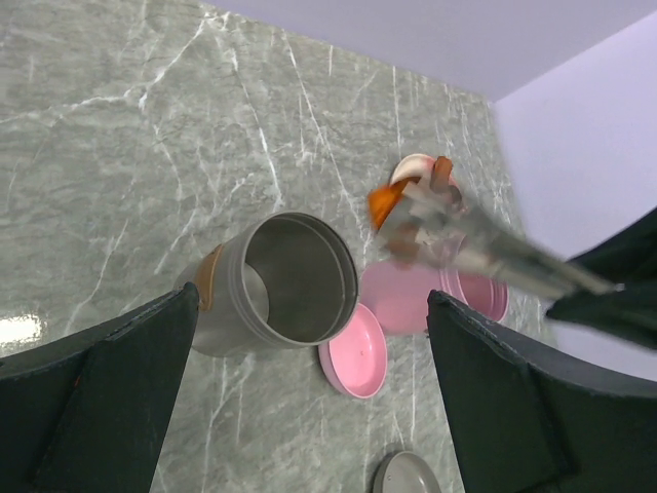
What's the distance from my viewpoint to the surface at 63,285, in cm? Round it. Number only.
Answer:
34
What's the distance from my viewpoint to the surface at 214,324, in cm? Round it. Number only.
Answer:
32
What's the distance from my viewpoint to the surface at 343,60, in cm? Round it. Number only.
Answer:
64
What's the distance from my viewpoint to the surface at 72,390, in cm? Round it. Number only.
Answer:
8
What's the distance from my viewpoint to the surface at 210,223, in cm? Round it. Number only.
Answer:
43
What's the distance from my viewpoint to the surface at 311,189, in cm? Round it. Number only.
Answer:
53
